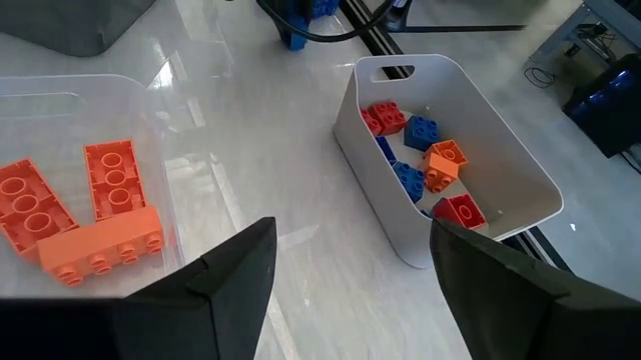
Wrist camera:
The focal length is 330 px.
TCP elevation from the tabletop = 160 millimetres.
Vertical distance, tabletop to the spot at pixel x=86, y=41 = 22 millimetres.
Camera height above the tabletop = 254 millimetres.
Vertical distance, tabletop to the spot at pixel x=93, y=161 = 30 millimetres.
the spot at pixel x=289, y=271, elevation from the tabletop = 0 millimetres.
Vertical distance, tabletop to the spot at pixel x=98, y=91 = 70 millimetres.
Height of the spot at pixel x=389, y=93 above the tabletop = 37 millimetres.
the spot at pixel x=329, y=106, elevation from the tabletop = 0 millimetres.
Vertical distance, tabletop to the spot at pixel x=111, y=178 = 37 millimetres.
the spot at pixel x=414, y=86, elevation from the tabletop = 47 millimetres.
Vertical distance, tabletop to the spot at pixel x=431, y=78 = 58 millimetres.
